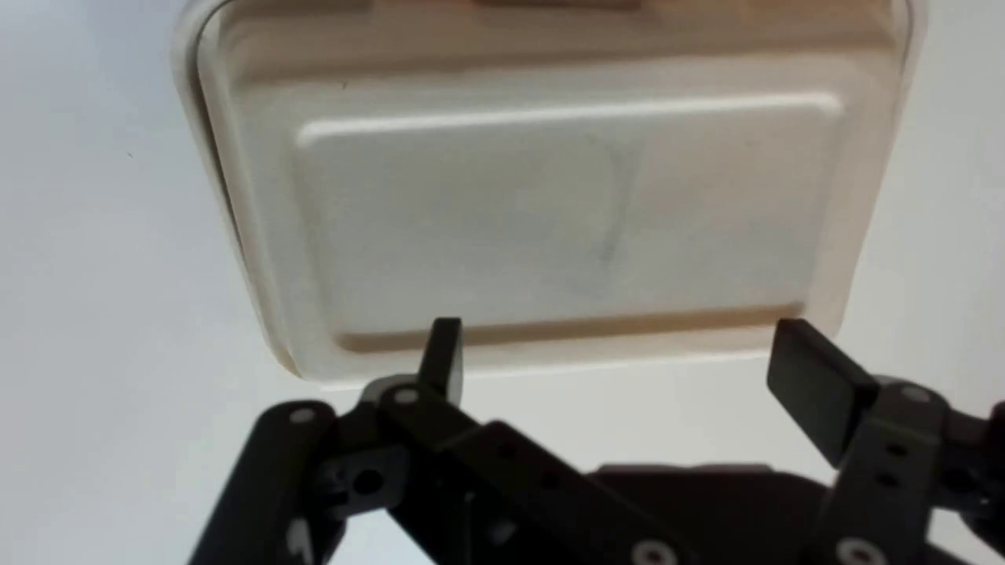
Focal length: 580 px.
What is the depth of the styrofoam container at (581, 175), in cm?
19.5
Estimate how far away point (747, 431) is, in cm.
33.5
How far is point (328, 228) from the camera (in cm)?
18.8
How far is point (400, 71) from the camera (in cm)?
16.8
